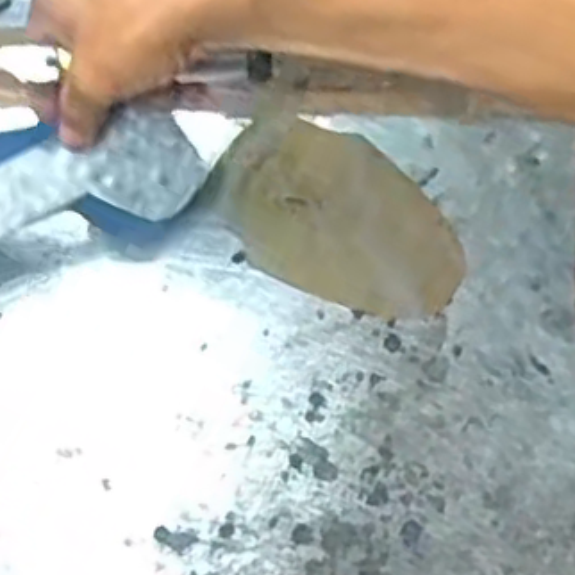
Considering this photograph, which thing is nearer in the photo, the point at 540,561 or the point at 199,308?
the point at 540,561

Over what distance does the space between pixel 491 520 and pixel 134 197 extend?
0.784ft

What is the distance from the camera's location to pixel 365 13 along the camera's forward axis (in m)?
0.412

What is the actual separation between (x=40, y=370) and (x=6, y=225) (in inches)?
2.99

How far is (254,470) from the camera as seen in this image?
0.508 meters

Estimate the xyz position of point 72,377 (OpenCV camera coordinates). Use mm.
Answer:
(-111, 47, 537)

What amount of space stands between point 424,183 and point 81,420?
0.219 meters

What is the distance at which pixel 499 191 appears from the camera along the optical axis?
1.819 ft

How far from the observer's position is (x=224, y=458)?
1.678ft

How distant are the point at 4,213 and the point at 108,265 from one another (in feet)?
0.209

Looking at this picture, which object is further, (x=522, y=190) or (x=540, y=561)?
(x=522, y=190)

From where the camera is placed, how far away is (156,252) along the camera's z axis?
559 mm

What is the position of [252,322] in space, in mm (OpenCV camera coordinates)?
(-18, 18, 541)

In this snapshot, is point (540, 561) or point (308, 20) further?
point (540, 561)

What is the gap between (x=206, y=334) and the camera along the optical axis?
0.541m

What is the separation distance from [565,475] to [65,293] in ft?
0.895

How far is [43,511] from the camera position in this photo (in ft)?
1.657

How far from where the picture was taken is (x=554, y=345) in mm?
520

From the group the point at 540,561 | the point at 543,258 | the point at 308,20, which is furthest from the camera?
the point at 543,258

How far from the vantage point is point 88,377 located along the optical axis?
1.761 ft

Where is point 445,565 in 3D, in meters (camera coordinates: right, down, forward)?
(0.074, 0.130, 0.482)

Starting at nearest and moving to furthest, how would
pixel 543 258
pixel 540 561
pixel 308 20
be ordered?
pixel 308 20 < pixel 540 561 < pixel 543 258

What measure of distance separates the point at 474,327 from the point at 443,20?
7.04 inches
